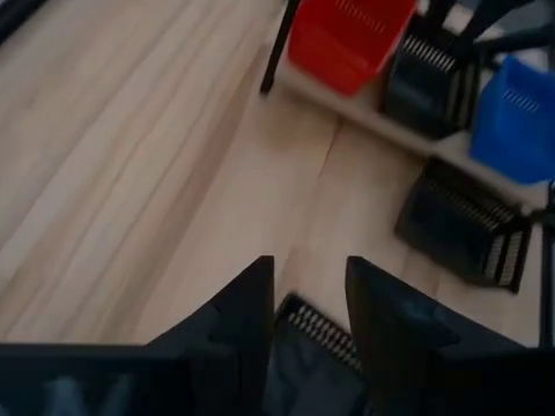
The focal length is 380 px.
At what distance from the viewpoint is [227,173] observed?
1.418 ft

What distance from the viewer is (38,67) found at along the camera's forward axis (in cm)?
41.8

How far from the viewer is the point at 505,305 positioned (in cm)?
47.0

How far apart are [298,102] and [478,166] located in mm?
250

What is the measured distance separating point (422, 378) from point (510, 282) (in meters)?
0.440

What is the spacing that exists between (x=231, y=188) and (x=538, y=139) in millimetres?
433

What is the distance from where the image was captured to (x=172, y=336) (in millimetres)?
61

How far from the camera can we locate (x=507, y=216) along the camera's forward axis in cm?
47.1

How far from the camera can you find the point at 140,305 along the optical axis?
355mm

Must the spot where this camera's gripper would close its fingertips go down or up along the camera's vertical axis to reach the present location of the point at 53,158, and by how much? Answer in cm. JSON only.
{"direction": "up", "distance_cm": 7.1}

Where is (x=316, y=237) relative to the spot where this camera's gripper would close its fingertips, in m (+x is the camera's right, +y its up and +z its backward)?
(0.034, -0.014, -0.323)

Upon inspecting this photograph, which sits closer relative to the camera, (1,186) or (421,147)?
(1,186)

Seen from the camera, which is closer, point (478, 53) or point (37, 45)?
point (37, 45)

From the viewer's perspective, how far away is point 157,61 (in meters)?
0.464

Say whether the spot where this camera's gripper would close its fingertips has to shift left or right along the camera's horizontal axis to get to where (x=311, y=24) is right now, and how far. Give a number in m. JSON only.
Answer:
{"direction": "right", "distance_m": 0.025}

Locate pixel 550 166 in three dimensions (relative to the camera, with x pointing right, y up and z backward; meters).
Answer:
(0.325, 0.049, -0.437)

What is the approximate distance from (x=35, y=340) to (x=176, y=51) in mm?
359

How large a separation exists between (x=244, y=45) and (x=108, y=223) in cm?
30.1

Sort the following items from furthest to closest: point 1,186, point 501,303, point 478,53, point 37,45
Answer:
point 478,53, point 501,303, point 37,45, point 1,186

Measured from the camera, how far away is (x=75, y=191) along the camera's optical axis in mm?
379

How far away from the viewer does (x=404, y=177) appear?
1.644 ft

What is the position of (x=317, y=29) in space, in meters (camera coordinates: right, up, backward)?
(0.043, 0.190, -0.399)

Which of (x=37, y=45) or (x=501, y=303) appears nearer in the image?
(x=37, y=45)

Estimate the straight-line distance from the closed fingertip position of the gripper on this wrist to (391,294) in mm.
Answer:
33

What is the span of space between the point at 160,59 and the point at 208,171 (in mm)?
163

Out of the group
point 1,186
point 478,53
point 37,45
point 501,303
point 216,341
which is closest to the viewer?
point 216,341

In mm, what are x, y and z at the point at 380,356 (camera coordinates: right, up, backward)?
(22, -32, -80)
